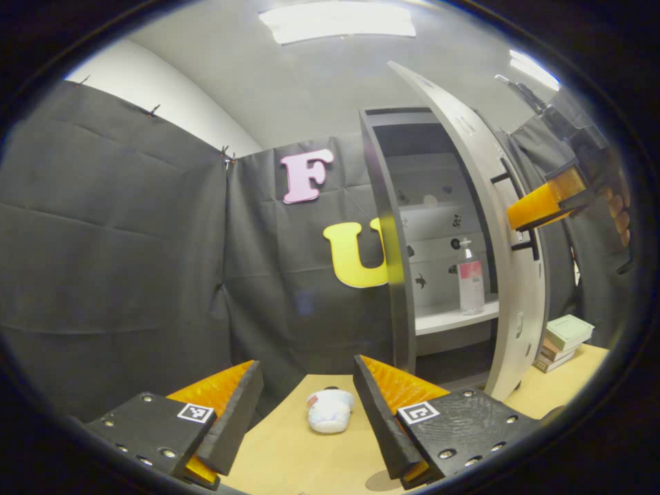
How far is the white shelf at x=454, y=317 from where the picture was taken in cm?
about 46 cm
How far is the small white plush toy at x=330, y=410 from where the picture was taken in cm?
about 42 cm
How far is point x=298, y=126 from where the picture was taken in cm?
about 227 cm
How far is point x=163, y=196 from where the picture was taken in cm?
about 74 cm
